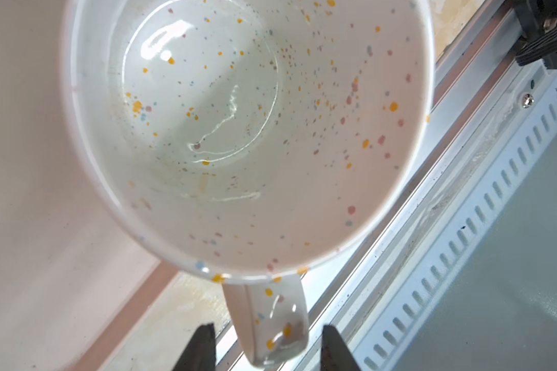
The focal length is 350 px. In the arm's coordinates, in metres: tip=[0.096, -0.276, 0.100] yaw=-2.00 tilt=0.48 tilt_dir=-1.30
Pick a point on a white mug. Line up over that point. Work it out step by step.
White mug: at (245, 56)
Spot straight below the gripper: (263, 344)
Offset right in the picture ≈ 0.017 m, after correcting for the viewing angle (in raw pixels, the point is left of the landing spot)
Offset up in the picture ≈ 0.076 m
Picture right, in the arm's axes = (cos(yaw), sin(yaw)) = (cos(-2.00), sin(-2.00)) = (-0.416, -0.909)
Picture up, in the arm's axes = (-sin(yaw), cos(yaw)) = (0.909, -0.416)
Move = offset right * picture right + offset up * picture up = 0.017 * (-0.416, -0.909) + 0.076 * (0.909, -0.416) = (0.062, -0.047) m
Goal = tip + move = (0.096, -0.276) + (0.062, -0.047) = (0.158, -0.323) m
Distance to move = sqrt(0.062^2 + (-0.047)^2) = 0.078 m
Already lined up (within 0.02 m)? 0.078 >= 0.02, so no
